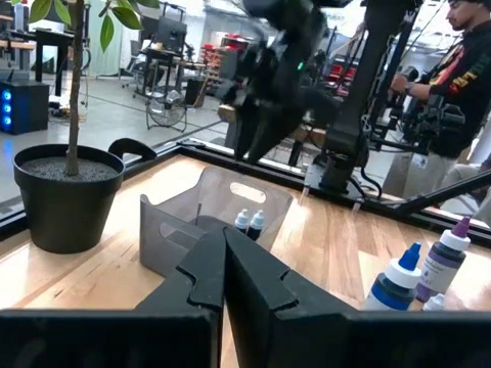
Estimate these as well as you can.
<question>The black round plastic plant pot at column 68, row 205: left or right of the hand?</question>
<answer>Left.</answer>
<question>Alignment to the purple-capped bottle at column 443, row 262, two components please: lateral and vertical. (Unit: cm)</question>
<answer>Right 29.5 centimetres; down 17.1 centimetres.</answer>
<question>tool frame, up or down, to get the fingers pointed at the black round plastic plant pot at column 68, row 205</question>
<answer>Down.</answer>
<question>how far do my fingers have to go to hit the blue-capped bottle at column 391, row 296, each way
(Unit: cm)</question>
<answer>Right 17.0 centimetres; down 14.4 centimetres; forward 15.7 centimetres.</answer>
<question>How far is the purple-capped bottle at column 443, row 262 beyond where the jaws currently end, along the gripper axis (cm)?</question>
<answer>Roughly 25.6 centimetres.</answer>
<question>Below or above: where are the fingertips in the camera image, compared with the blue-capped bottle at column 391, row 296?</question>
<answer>Above.</answer>
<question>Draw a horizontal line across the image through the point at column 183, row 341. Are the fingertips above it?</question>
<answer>Yes.</answer>
